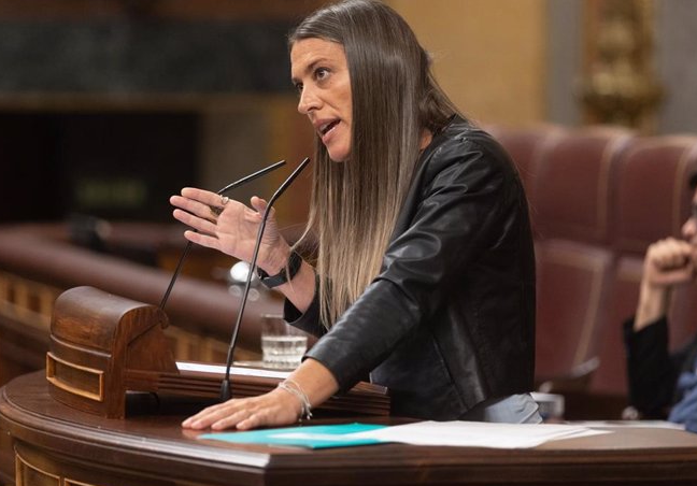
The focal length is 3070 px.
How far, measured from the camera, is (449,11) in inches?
652

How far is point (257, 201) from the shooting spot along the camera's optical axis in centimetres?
448

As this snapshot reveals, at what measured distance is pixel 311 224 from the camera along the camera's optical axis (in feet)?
15.5

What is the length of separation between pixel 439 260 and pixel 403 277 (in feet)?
0.25

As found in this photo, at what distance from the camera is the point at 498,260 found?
14.3ft

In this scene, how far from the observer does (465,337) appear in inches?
169

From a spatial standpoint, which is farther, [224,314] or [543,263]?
[543,263]

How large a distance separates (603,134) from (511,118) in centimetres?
585

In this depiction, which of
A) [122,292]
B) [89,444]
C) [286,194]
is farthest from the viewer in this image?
[286,194]

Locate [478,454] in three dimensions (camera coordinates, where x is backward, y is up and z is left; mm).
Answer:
(-3670, -252, -155)

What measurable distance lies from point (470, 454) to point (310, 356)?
1.37 feet

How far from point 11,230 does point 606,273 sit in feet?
8.47

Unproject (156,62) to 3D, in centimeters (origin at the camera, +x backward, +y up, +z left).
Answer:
(-1627, 95, 102)

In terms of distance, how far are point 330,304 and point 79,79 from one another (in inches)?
457

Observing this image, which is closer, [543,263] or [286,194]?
[543,263]

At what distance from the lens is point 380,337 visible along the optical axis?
13.3ft

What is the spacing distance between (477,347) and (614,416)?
14.4ft

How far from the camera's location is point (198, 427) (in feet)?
12.7

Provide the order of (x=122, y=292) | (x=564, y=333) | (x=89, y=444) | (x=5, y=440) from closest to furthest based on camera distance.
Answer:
1. (x=89, y=444)
2. (x=5, y=440)
3. (x=122, y=292)
4. (x=564, y=333)

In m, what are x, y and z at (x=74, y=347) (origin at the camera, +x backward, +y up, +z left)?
(-4.35, -0.15, 0.39)

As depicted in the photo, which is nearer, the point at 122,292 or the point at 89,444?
the point at 89,444

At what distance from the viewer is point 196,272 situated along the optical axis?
13.1 m

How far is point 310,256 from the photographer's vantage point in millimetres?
5004
